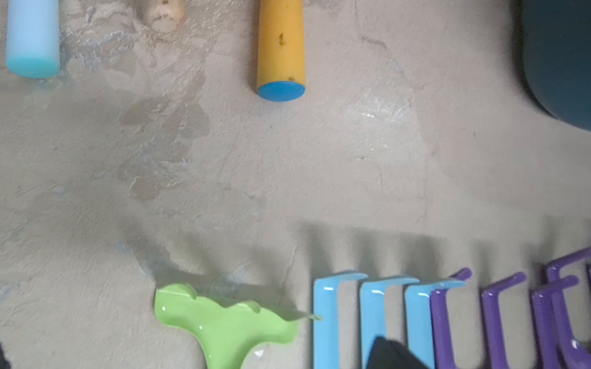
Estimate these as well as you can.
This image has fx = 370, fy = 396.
depth of the point at (272, 271) relative to the point at (108, 206), how much more
3 cm
Range to the point at (54, 224)?
16 cm
Is the point at (467, 107) at less than 10 cm from the camera? (yes/no)
No
How far is the point at (527, 216) from me, looking through this camera?
27 cm
From where this photo was taken, how far away is the point at (545, 150)?
28 cm
